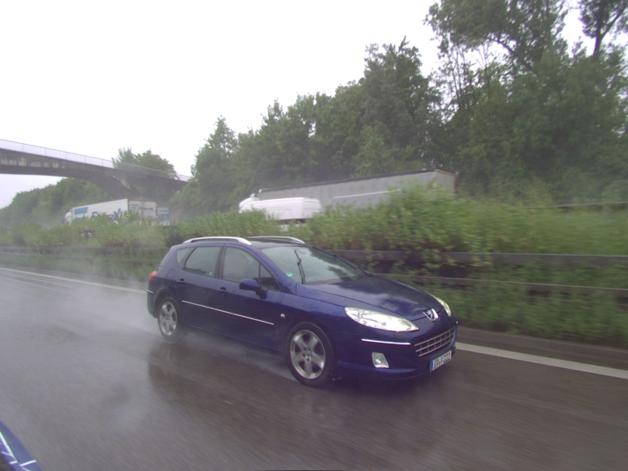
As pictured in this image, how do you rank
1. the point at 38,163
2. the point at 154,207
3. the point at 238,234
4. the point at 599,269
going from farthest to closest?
the point at 38,163 > the point at 154,207 > the point at 238,234 > the point at 599,269

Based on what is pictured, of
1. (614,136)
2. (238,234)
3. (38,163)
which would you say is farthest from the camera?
(38,163)

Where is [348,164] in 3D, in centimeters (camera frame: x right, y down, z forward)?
(353, -723, 4106)

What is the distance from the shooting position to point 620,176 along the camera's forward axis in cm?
2504

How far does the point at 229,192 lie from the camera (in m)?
53.8

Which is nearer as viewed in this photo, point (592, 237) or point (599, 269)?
point (599, 269)

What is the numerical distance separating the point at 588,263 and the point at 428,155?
37.0m

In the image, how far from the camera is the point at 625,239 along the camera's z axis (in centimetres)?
585

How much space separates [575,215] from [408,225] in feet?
8.18

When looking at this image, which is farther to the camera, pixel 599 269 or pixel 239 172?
pixel 239 172

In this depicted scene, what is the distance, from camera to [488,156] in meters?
30.1

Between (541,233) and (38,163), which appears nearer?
(541,233)

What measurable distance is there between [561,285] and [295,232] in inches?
255

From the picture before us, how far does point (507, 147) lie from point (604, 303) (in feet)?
85.3

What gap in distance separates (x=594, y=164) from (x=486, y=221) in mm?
25653

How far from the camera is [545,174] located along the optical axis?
28850 mm

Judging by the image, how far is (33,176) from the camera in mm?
47853

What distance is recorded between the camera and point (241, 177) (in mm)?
47657

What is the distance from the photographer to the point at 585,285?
562 centimetres

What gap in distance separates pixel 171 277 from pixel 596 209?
24.2 feet

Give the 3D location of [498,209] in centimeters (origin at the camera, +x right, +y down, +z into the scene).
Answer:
(344, -47, 738)

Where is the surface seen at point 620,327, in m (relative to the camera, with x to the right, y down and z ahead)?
(3.88, 1.14, 5.05)

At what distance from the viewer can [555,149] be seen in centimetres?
2643
